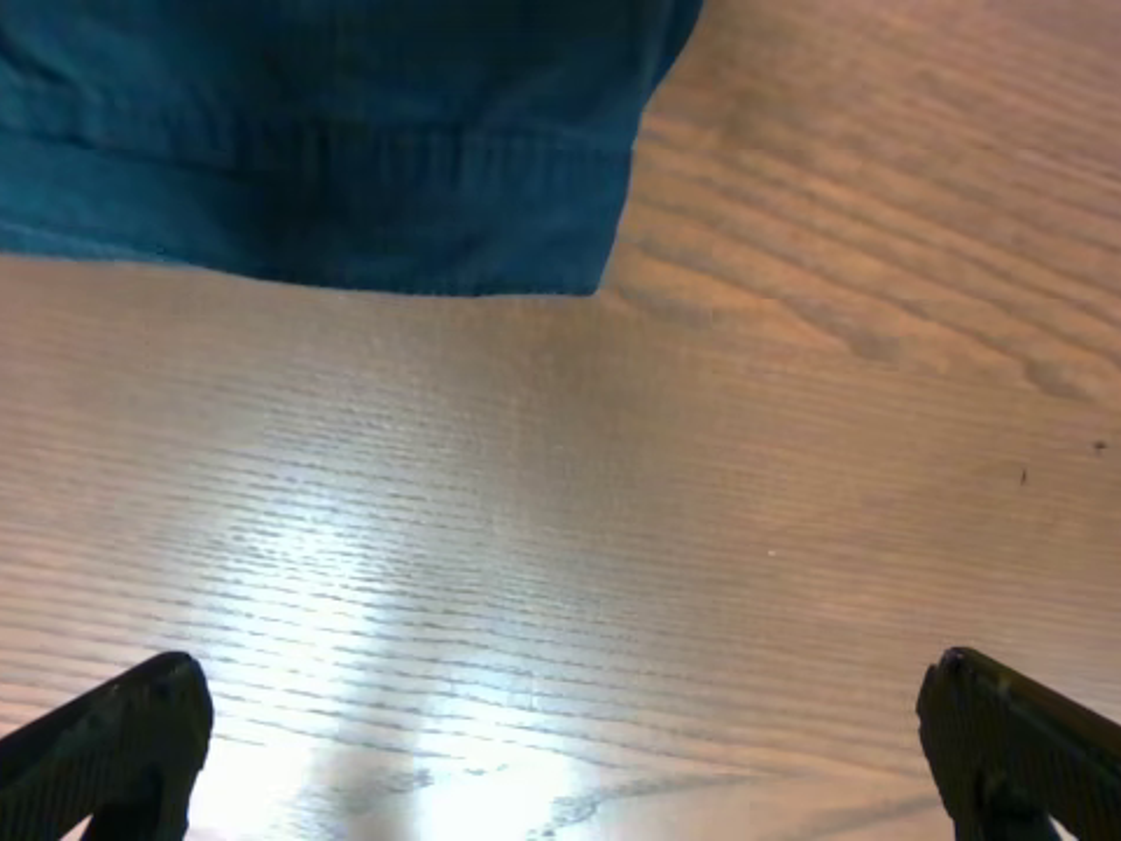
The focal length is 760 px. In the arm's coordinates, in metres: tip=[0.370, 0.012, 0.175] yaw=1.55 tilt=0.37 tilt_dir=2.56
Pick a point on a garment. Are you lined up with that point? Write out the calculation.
Garment: at (358, 143)
Going straight down, the gripper lands at: (461, 442)
Error right in the image ≈ -0.029 m
Error up in the image ≈ 0.084 m
Image right, in the arm's axes = (cos(yaw), sin(yaw)) = (cos(1.55), sin(1.55)) = (0.021, 1.000)
Image up, in the arm's axes = (-sin(yaw), cos(yaw)) = (-1.000, 0.021)
Move = error right · image right + error up · image up = -0.029 · (0.021, 1.000) + 0.084 · (-1.000, 0.021) = (-0.085, -0.027) m
New position = tip + move = (0.370, 0.012) + (-0.085, -0.027) = (0.285, -0.015) m
Distance to move = √((-0.085)² + (-0.027)²) = 0.089 m
Lined up (within 0.02 m)? 0.089 ≥ 0.02, so no
